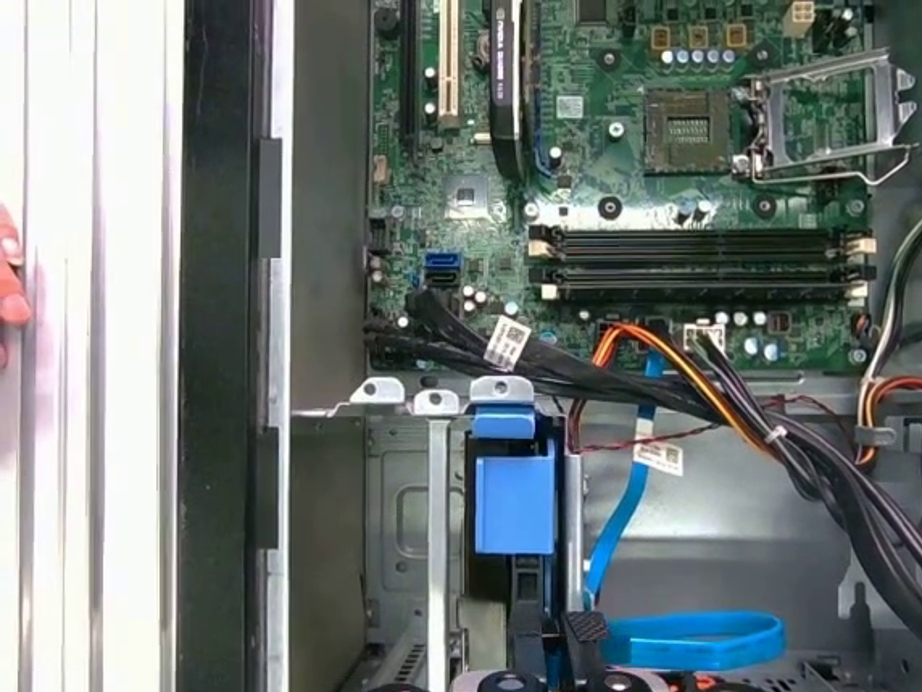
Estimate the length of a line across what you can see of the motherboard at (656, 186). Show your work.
Physical size ≈ 24.5 cm
Opposite edges: (369, 186), (866, 186)
Size in pixels = 866 - 369 = 497 px
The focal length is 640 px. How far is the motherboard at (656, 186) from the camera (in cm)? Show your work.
Distance from the camera = focal length · physical size / size in pixels = 640 · 24.5 / 497 = 31.5 cm
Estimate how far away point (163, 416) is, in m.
0.345
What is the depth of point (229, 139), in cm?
16.4
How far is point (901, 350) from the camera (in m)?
0.312
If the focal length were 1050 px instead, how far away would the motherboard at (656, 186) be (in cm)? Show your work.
Distance from the camera = focal length · physical size / size in pixels = 1050 · 24.5 / 497 = 51.8 cm
